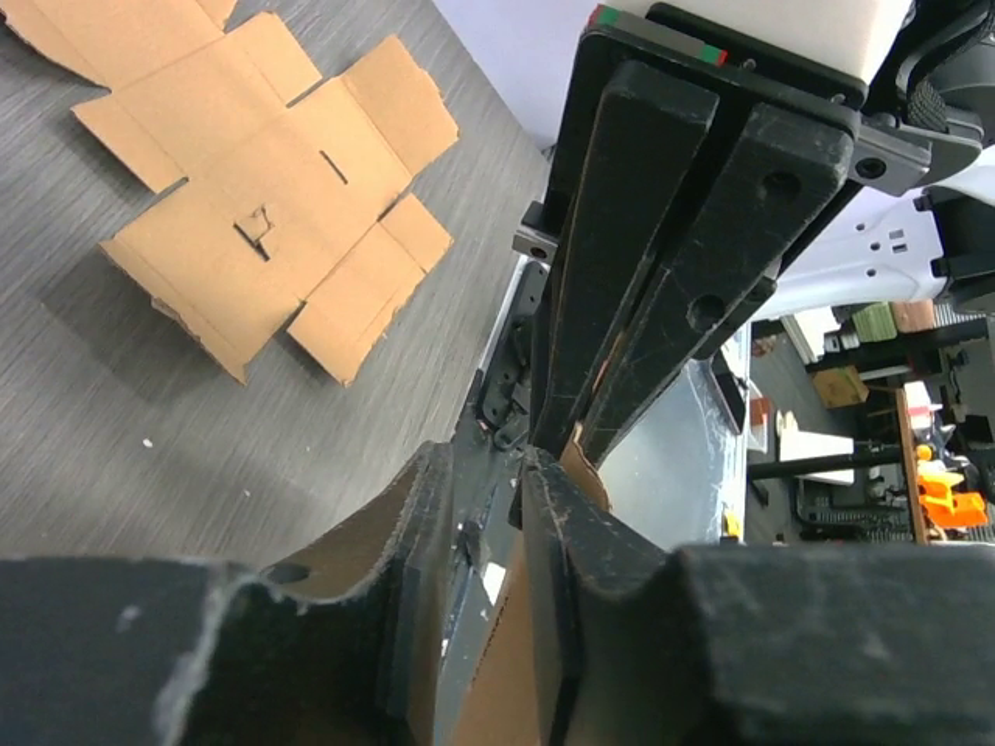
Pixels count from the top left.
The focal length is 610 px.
**Tell me the along-axis distance from the gripper's tips to the paper box at (285, 216).
a: 27.0 cm
b: 12.7 cm**
a

